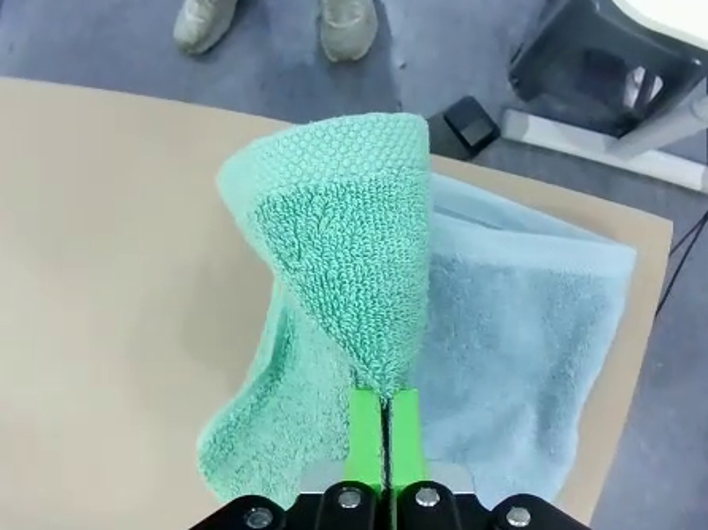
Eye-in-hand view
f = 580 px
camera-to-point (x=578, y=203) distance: 329 millimetres
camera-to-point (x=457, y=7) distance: 1181 millimetres
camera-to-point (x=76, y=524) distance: 366 millimetres
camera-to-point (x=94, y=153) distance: 358 millimetres
